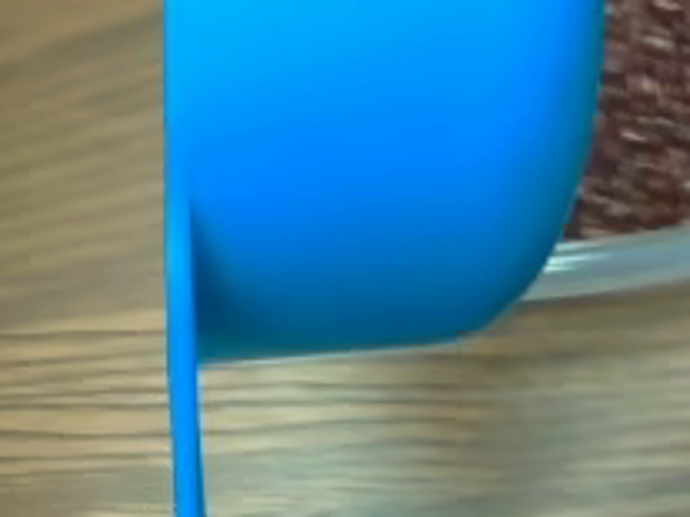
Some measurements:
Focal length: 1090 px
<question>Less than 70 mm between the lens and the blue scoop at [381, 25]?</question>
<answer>no</answer>
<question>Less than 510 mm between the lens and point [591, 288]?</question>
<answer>yes</answer>
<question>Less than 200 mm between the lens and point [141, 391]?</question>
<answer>no</answer>
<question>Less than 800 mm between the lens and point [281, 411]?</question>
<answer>yes</answer>
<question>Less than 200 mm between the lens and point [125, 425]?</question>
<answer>no</answer>
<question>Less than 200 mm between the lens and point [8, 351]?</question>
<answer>no</answer>
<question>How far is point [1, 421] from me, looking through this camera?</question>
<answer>372 mm</answer>
